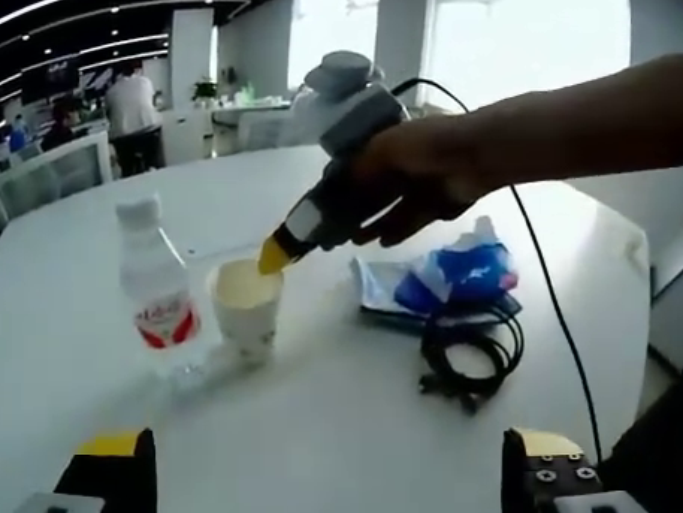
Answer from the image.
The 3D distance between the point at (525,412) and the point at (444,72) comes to 277.3 cm.
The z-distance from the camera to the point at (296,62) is 388.4 cm.
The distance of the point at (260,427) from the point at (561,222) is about 77.7 cm.
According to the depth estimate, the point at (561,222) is 65.0 cm from the camera.
